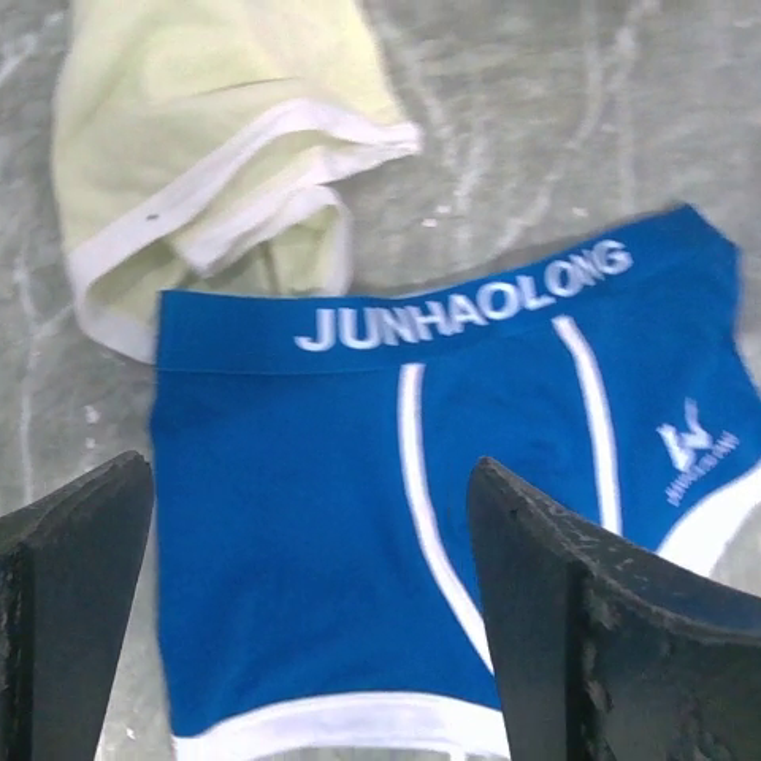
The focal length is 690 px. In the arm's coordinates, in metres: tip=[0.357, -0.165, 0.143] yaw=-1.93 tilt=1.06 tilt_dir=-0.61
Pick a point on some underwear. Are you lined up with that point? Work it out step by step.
Underwear: at (557, 368)
Going straight down, the gripper lands at: (191, 463)
Gap right in the picture ≈ 0.173 m
Gap up in the picture ≈ 0.047 m
Picture right, in the arm's axes = (cos(yaw), sin(yaw)) = (cos(-1.93), sin(-1.93)) = (-0.352, -0.936)
Picture up, in the arm's axes = (-sin(yaw), cos(yaw)) = (0.936, -0.352)
Move = gap right × picture right + gap up × picture up = 0.173 × (-0.352, -0.936) + 0.047 × (0.936, -0.352) = (-0.017, -0.178) m
Goal = tip + move = (0.357, -0.165) + (-0.017, -0.178) = (0.340, -0.343) m
Distance to move = √((-0.017)² + (-0.178)²) = 0.179 m
Lined up (within 0.02 m)? 0.179 ≥ 0.02, so no
